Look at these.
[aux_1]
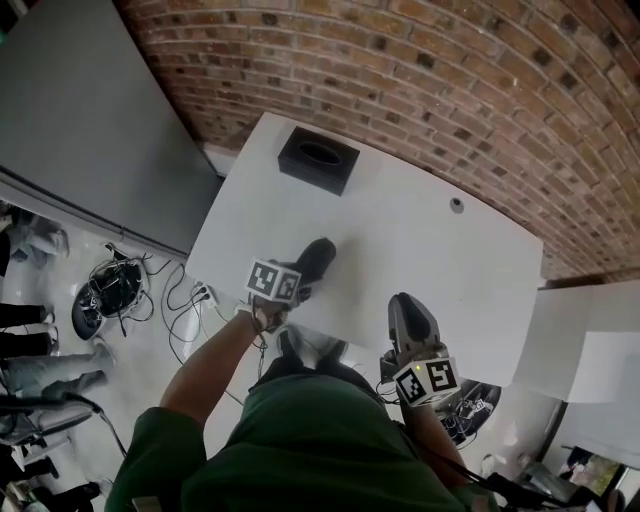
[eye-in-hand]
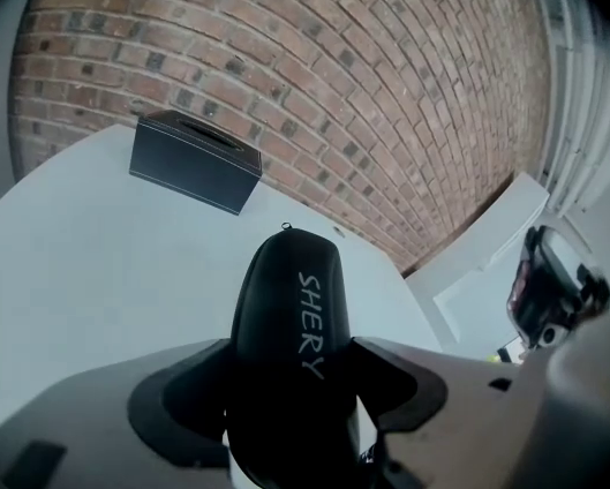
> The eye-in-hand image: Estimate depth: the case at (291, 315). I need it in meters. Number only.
0.095
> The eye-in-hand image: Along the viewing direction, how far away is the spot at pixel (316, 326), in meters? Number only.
0.095
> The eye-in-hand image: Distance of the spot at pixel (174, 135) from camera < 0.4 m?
yes
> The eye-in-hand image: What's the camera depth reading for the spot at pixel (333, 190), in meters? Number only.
0.590
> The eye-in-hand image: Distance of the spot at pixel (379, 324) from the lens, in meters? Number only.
0.364
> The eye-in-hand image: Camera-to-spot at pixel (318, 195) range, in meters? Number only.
0.589
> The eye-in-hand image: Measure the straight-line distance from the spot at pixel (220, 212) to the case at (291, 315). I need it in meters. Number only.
0.249
